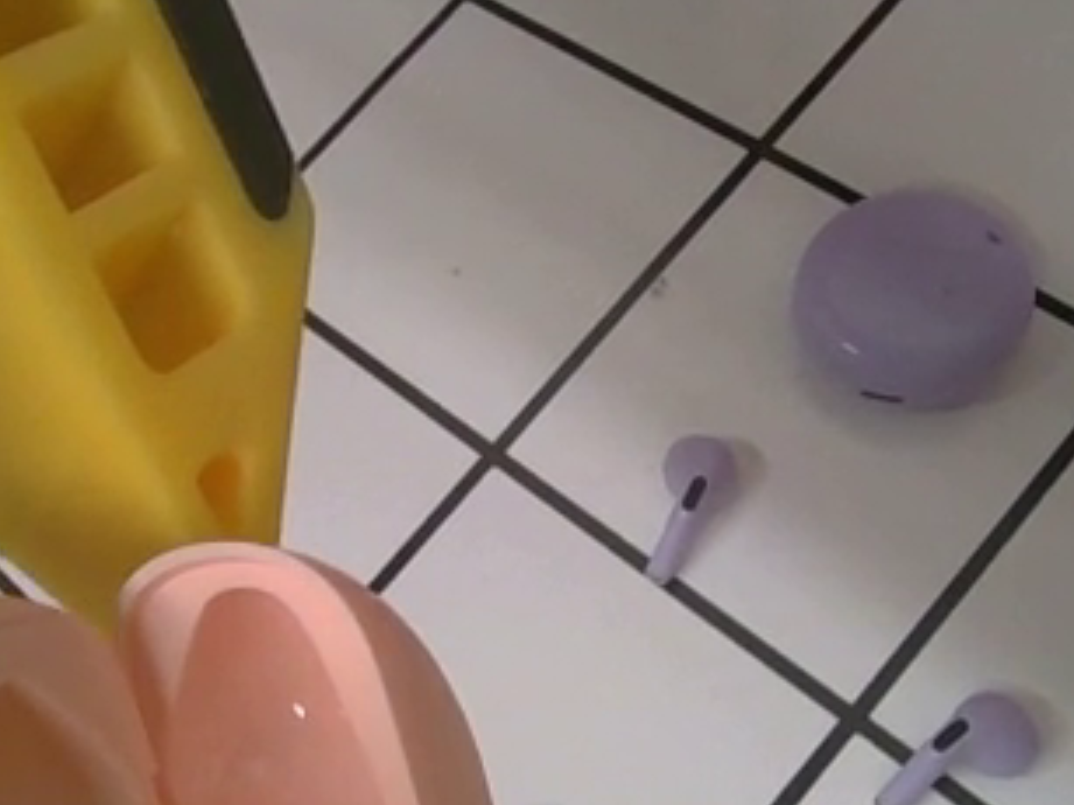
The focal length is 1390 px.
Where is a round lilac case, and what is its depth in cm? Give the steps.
Position in the image: (911, 292)
Edge pixels: (818, 231), (1005, 355)
Size in pixels = √((1005 - 818)² + (355 - 231)²) = 224 px
Actual size ≈ 4.7 cm
Depth = focal length × actual size / size in pixels = 1390 × 4.7 / 224 = 29.2 cm
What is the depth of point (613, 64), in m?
0.36
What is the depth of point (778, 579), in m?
0.29
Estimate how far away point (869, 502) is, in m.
0.29
